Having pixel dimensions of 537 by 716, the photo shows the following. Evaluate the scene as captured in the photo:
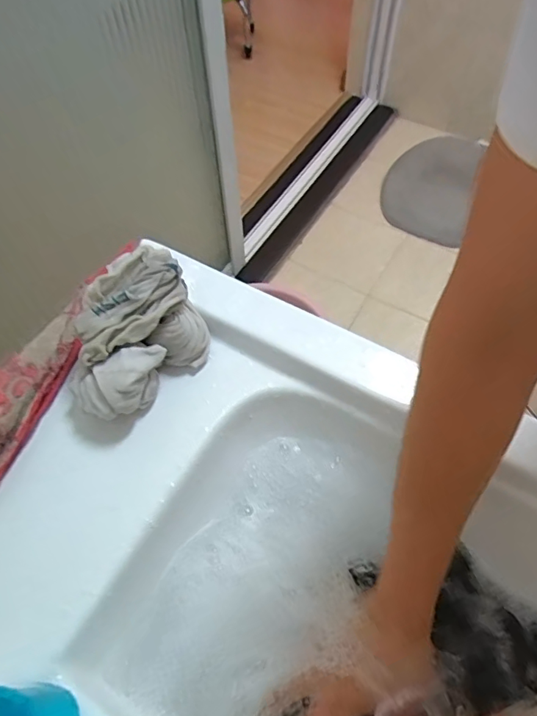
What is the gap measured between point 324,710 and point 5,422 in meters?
0.350

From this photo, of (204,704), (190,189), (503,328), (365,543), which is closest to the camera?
(503,328)

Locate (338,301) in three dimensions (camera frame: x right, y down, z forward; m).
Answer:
(0.221, -0.177, 1.540)

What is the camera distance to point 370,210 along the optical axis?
5.726 feet

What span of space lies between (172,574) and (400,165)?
1808 mm

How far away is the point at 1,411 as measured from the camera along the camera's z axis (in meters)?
0.431

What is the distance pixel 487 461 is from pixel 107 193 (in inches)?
50.46

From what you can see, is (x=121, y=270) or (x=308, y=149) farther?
(x=308, y=149)

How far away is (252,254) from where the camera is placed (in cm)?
160.5

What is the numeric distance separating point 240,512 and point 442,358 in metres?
0.252

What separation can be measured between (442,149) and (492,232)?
6.078 ft

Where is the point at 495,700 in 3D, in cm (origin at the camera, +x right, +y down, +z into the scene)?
(18.7, 28.3, 40.5)

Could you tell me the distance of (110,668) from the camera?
0.378 m

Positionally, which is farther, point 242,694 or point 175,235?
point 175,235

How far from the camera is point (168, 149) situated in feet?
4.333

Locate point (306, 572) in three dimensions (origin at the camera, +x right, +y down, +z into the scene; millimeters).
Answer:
(34, 190, 434)

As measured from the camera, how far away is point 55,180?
1.190 metres

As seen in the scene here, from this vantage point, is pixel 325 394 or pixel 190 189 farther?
pixel 190 189

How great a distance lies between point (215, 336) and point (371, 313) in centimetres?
109.9

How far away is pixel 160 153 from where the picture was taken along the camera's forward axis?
1316 millimetres

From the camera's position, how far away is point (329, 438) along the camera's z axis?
486mm

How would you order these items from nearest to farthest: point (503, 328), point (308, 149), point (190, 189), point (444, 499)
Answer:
point (503, 328)
point (444, 499)
point (190, 189)
point (308, 149)

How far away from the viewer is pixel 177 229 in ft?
5.357
